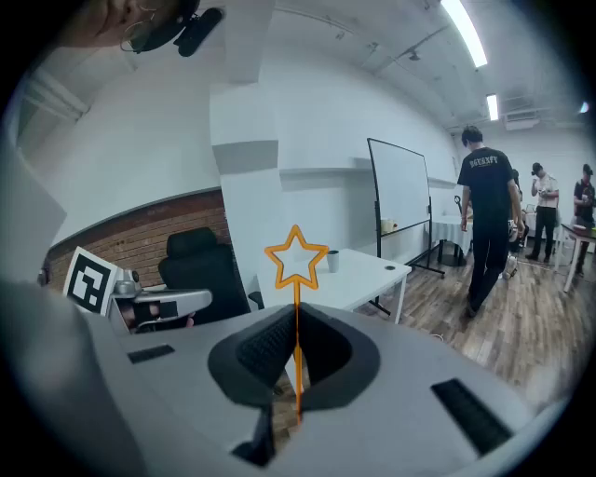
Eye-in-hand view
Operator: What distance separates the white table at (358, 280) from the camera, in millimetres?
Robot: The camera is 669 millimetres from the white table at (358, 280).
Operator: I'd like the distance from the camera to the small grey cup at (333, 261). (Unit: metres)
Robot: I'd say 0.787 metres.
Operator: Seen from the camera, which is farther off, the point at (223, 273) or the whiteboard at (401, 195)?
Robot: The whiteboard at (401, 195) is deeper.
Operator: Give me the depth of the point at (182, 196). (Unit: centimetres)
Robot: That's 86.9 centimetres.
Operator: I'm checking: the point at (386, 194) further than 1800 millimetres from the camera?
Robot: no
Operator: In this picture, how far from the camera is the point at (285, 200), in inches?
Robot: Roughly 46.1 inches.
